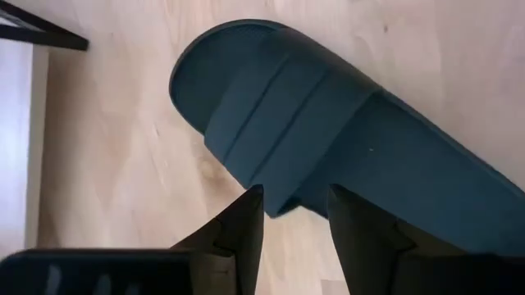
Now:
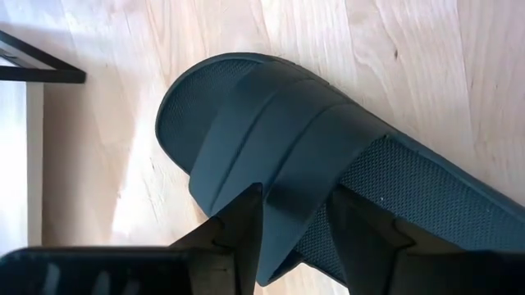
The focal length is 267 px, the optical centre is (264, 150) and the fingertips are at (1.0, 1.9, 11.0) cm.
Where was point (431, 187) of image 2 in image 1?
[415, 142]
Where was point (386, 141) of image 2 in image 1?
[376, 97]
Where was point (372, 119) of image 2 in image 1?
[367, 77]
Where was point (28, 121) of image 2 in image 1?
[32, 84]
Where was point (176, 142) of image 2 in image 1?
[190, 104]
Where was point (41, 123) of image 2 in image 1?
[45, 87]
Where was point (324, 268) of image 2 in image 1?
[320, 211]
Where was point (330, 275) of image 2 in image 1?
[324, 217]
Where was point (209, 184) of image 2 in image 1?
[224, 139]
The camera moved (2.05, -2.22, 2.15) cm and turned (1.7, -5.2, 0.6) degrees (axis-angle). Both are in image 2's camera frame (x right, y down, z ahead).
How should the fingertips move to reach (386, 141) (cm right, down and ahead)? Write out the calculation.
Same point in image 1: (376, 97)
Lens distortion: small
Corrected for the turn = (376, 97) rotated by (-1.7, 5.2, -0.6) degrees = (404, 102)
Shift in y = 102 - 141 = -39 px
Pixels from centre = 102 - 150 = -48 px
Depth = (focal length × move down - pixels from centre × move ahead) / shift = (267 × (-2.22) - (-48) × 2.15) / (-39) = (-592.74 - (-103.2)) / (-39) = -489.54 / (-39) = 12.6 cm
Right of the camera = (x - centre x) × depth / focal length = (386 - 264) × 12.6 / 267 = 5.8 cm
Down from the camera = (y - centre y) × depth / focal length = (141 - 150) × 12.6 / 267 = -0.4 cm
Offset = (right, down, depth) - fingertips = (5.8, -0.4, 12.6) - (1.0, 1.9, 11.0) = (4.8, -2.3, 1.6) cm
Is that point where the fingertips would close? no
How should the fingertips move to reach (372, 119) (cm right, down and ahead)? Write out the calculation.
Same point in image 1: (367, 77)
Lens distortion: small
Corrected for the turn = (367, 77) rotated by (-1.7, 5.2, -0.6) degrees = (394, 81)
Shift in y = 81 - 119 = -38 px
Pixels from centre = 81 - 150 = -69 px
Depth = (focal length × move down - pixels from centre × move ahead) / shift = (267 × (-2.22) - (-69) × 2.15) / (-38) = (-592.74 - (-148.35)) / (-38) = -444.39 / (-38) = 11.7 cm
Right of the camera = (x - centre x) × depth / focal length = (372 - 264) × 11.7 / 267 = 4.7 cm
Down from the camera = (y - centre y) × depth / focal length = (119 - 150) × 11.7 / 267 = -1.4 cm
Offset = (right, down, depth) - fingertips = (4.7, -1.4, 11.7) - (1.0, 1.9, 11.0) = (3.7, -3.3, 0.7) cm
Is that point where the fingertips would close? no
